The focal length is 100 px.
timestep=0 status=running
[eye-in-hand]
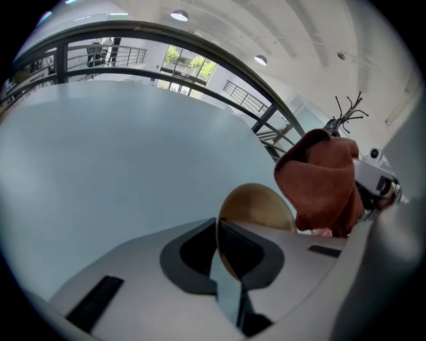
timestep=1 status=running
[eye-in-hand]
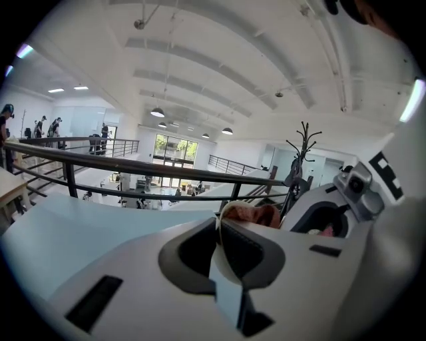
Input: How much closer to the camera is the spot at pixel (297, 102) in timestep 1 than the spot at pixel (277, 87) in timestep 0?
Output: 74.7 cm
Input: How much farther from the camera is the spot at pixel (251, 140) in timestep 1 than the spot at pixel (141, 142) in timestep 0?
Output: 462.5 cm
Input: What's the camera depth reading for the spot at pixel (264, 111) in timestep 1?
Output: Roughly 400.9 cm
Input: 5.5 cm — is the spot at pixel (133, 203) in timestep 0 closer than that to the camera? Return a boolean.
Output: False
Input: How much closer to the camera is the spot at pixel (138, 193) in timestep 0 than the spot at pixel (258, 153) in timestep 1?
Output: 448.2 cm
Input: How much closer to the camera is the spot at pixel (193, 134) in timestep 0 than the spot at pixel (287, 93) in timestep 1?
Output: 211.3 cm
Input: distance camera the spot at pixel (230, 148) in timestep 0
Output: Roughly 29.4 cm
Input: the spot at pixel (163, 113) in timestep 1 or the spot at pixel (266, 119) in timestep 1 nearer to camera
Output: The spot at pixel (163, 113) in timestep 1
